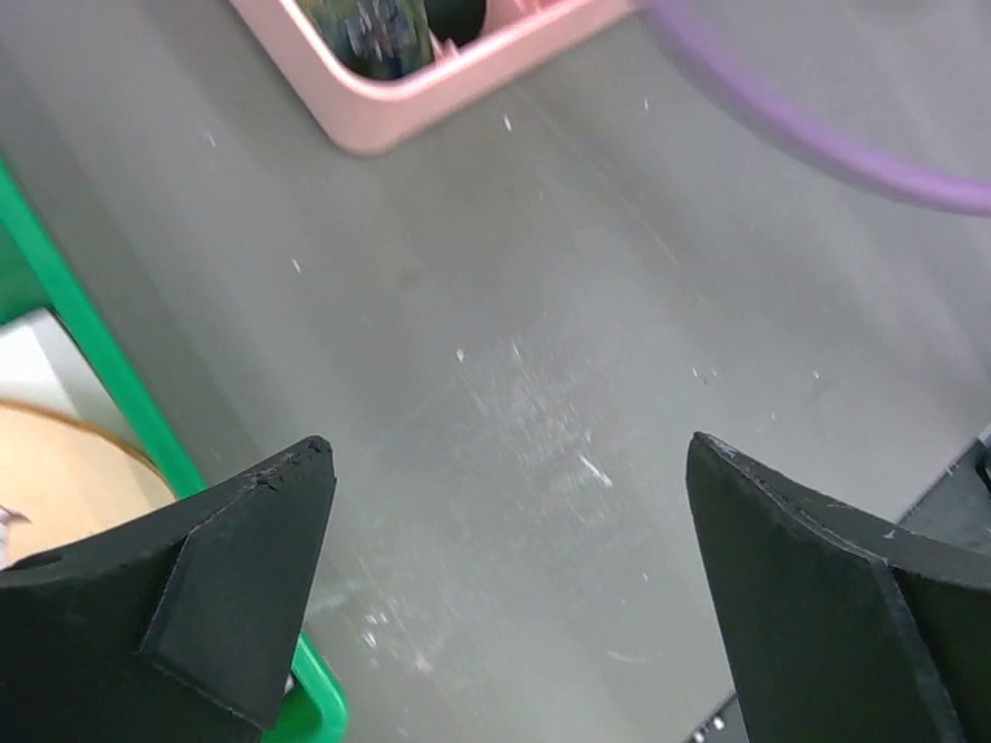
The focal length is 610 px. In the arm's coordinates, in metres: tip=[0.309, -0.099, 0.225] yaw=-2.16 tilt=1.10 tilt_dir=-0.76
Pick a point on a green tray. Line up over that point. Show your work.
Green tray: pixel (36, 277)
Where the gripper would land: (395, 475)
Error right in the image ≈ -0.170 m
Error up in the image ≈ 0.084 m
Image right, in the arm's axes = (cos(yaw), sin(yaw)) = (cos(-2.16), sin(-2.16)) = (-0.556, -0.831)
Image up, in the arm's axes = (-sin(yaw), cos(yaw)) = (0.831, -0.556)
Move = error right × image right + error up × image up = -0.170 × (-0.556, -0.831) + 0.084 × (0.831, -0.556) = (0.164, 0.095) m
New position = tip + move = (0.309, -0.099) + (0.164, 0.095) = (0.473, -0.004) m
Length of the move = √(0.164² + 0.095²) = 0.190 m
Lined up before the move (within 0.02 m)? 0.190 ≥ 0.02, so no
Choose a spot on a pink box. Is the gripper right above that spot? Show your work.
Pink box: pixel (366, 115)
Where the gripper would land: (395, 475)
Error right in the image ≈ -0.030 m
Error up in the image ≈ 0.175 m
Image right, in the arm's axes = (cos(yaw), sin(yaw)) = (cos(-2.16), sin(-2.16)) = (-0.556, -0.831)
Image up, in the arm's axes = (-sin(yaw), cos(yaw)) = (0.831, -0.556)
Move = error right × image right + error up × image up = -0.030 × (-0.556, -0.831) + 0.175 × (0.831, -0.556) = (0.162, -0.072) m
New position = tip + move = (0.309, -0.099) + (0.162, -0.072) = (0.471, -0.171) m
Length of the move = √(0.162² + (-0.072)²) = 0.177 m
Lined up (within 0.02 m)? 0.177 ≥ 0.02, so no
